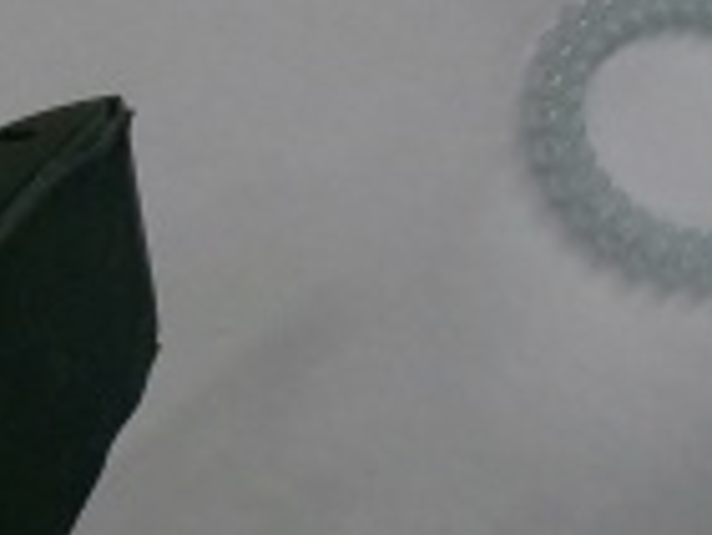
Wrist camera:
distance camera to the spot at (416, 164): 16.7 centimeters
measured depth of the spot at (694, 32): 16.9 centimeters
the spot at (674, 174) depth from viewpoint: 16.6 centimeters
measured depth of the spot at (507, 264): 16.5 centimeters
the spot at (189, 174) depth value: 16.6 centimeters
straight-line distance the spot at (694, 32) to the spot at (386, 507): 8.8 centimeters
